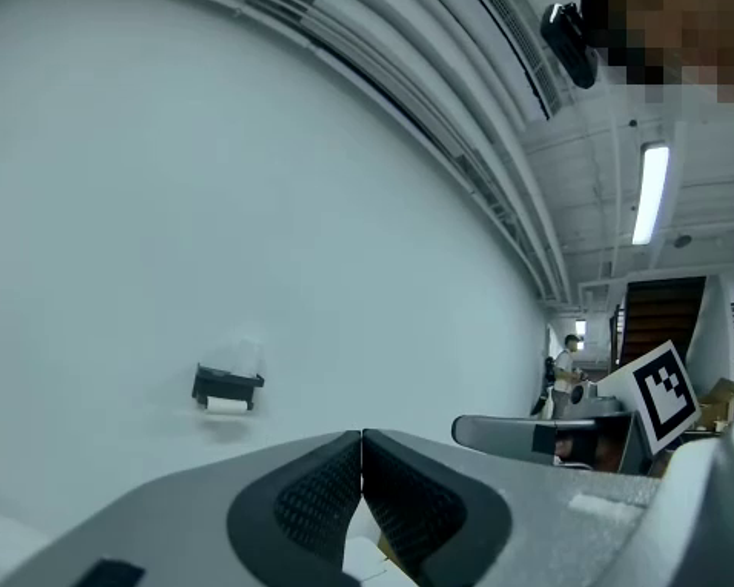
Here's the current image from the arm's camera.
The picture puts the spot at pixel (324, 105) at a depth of 97.5 centimetres.
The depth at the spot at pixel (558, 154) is 151.6 centimetres.
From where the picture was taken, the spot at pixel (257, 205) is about 72.2 centimetres away.
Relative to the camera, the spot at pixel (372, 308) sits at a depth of 99.7 centimetres.
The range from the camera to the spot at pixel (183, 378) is 51.2 centimetres.
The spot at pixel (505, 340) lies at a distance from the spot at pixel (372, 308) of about 183.4 centimetres.
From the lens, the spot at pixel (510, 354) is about 220.0 centimetres away.
